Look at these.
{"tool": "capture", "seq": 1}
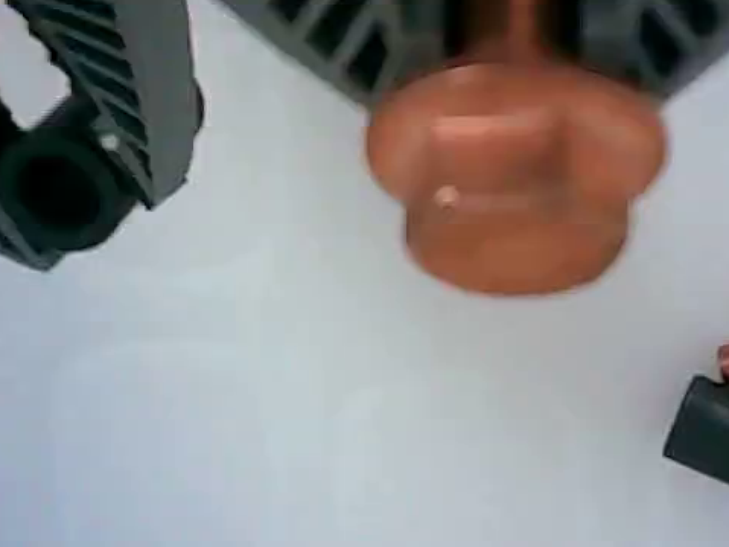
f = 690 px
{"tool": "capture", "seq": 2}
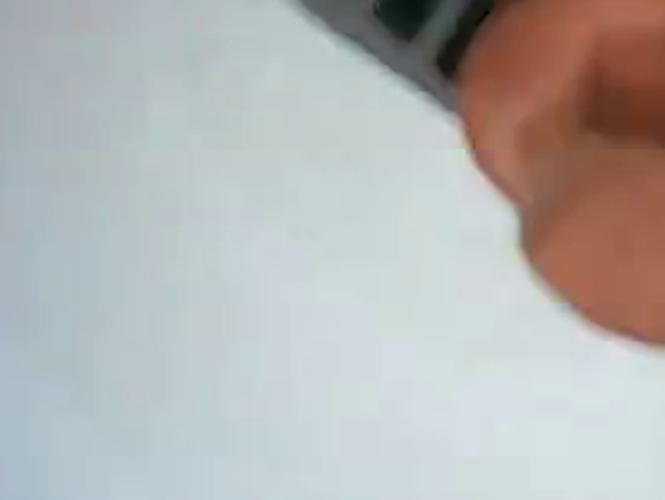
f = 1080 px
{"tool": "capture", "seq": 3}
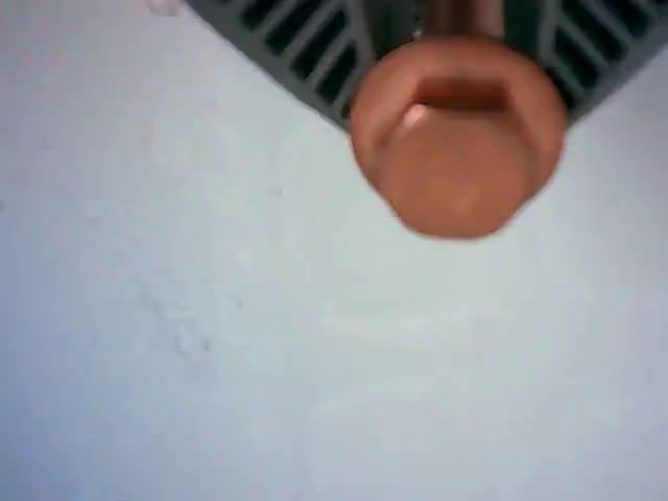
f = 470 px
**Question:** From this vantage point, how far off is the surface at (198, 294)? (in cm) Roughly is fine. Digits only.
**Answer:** 24

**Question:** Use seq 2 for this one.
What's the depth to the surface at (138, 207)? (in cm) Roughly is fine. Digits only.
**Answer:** 16

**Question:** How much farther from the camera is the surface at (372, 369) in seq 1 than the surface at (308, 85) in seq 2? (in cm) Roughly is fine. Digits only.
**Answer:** 16

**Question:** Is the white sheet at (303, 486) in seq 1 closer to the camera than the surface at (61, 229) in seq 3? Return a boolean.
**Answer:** false

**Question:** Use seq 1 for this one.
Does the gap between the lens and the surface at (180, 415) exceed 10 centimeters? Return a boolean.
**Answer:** true

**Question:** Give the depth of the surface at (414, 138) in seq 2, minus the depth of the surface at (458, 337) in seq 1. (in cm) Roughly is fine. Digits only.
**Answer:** -17

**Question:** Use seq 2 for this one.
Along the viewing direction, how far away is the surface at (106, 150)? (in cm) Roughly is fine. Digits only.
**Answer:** 16

